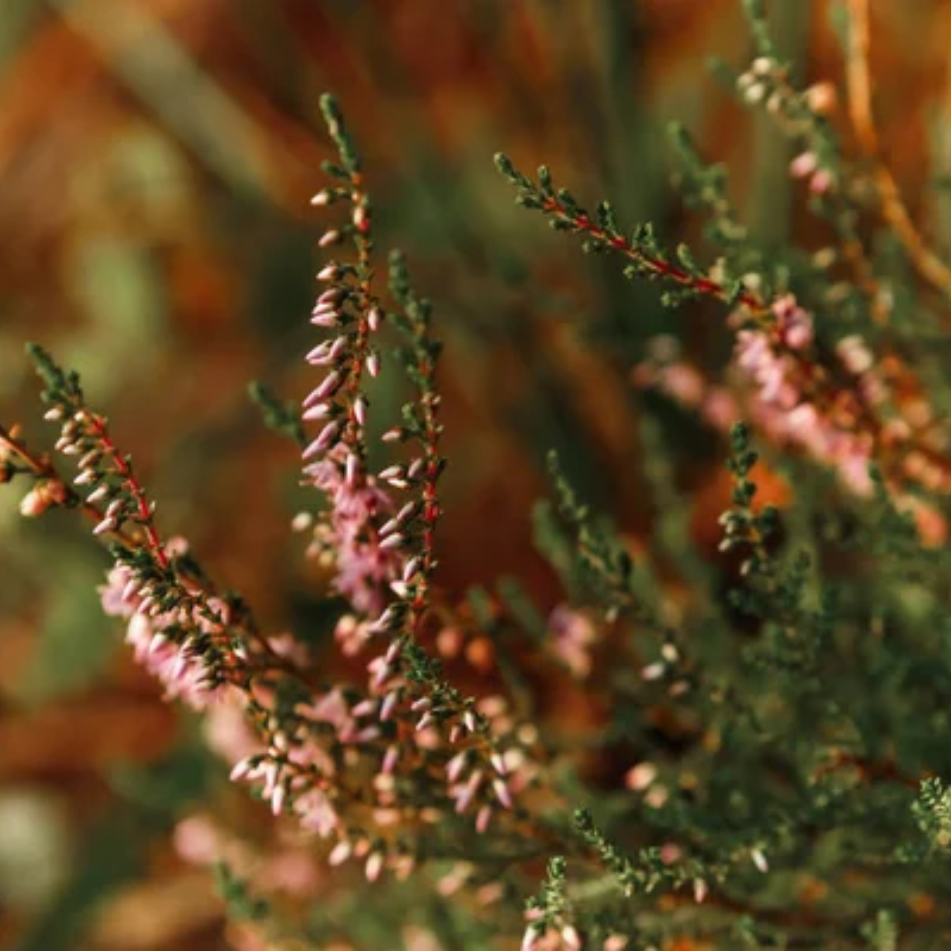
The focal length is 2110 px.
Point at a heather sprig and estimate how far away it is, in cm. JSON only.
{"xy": [386, 509], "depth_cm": 21.8}
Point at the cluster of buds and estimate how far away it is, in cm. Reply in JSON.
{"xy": [809, 388], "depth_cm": 23.3}
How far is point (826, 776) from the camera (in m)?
0.226
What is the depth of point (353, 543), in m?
0.219
